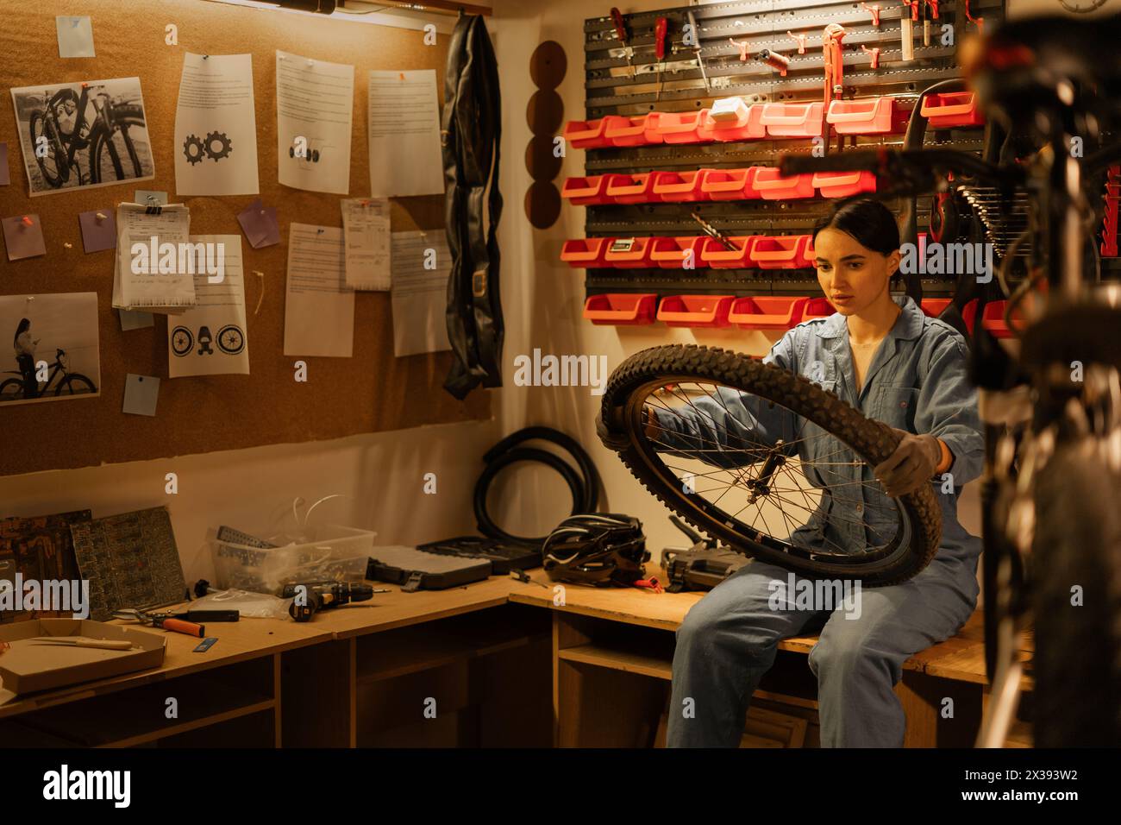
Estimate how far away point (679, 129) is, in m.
3.17
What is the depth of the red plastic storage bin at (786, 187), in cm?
299.4
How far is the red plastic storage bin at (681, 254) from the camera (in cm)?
322.1
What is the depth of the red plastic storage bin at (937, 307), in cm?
283.8
